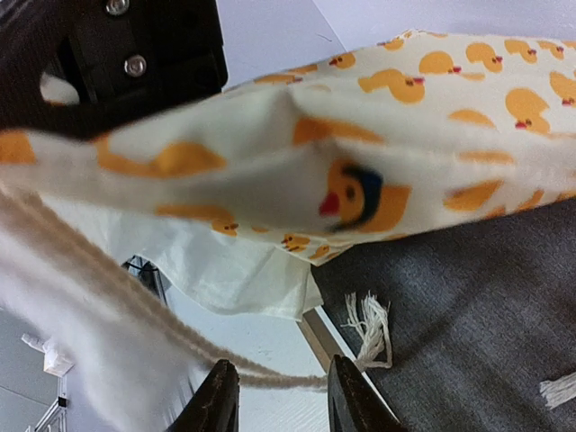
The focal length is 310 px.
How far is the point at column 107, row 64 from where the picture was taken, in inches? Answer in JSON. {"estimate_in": 2.9}
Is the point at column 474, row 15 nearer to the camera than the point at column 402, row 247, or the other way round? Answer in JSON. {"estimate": "point at column 402, row 247"}
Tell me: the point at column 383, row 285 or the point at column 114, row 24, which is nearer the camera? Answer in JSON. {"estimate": "point at column 114, row 24"}
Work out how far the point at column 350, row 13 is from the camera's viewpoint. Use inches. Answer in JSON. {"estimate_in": 24.5}
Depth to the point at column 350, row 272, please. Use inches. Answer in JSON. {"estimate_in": 12.0}
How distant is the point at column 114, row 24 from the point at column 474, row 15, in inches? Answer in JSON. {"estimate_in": 21.9}
